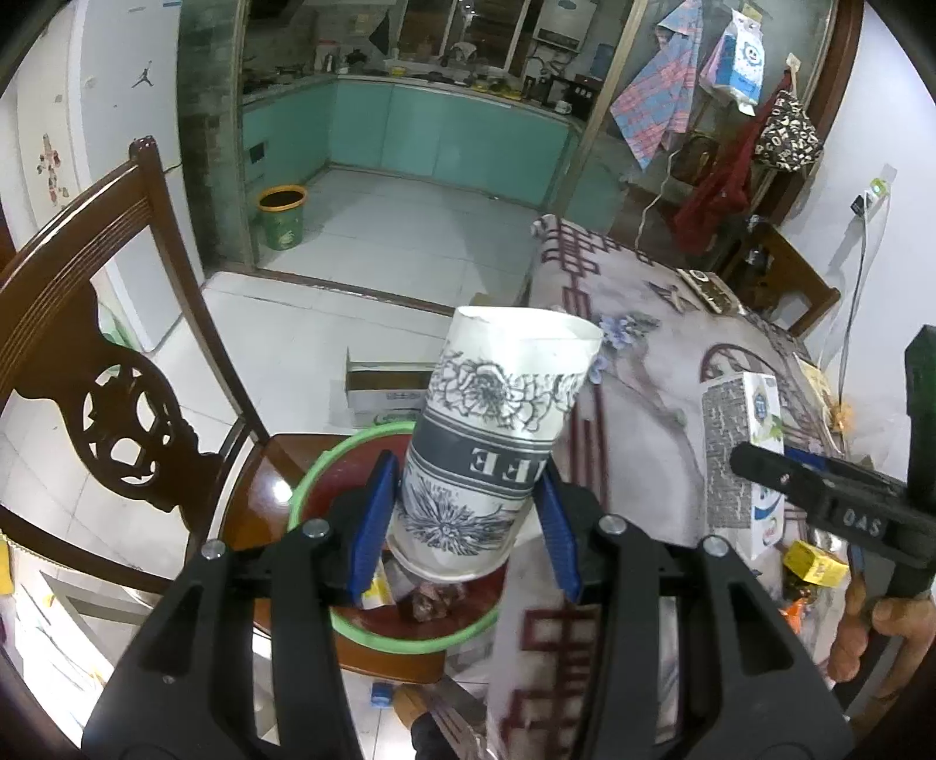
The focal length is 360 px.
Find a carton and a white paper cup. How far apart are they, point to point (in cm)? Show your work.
Carton: pixel (726, 416), depth ≈ 16.6 cm
White paper cup: pixel (498, 421), depth ≈ 9.2 cm
Difference across the image ≈ 14.3 cm
Depth difference = 16.6 − 9.2 = 7.4 cm
Distance = √(difference across the image² + depth difference²) = √(14.3² + 7.4²) = 16.1 cm
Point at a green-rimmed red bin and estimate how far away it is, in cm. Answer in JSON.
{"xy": [309, 485], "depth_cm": 33.2}
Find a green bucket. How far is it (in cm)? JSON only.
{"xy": [282, 216], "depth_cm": 143.9}
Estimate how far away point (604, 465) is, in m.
0.331
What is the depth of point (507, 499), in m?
0.098
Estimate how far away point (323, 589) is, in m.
0.061
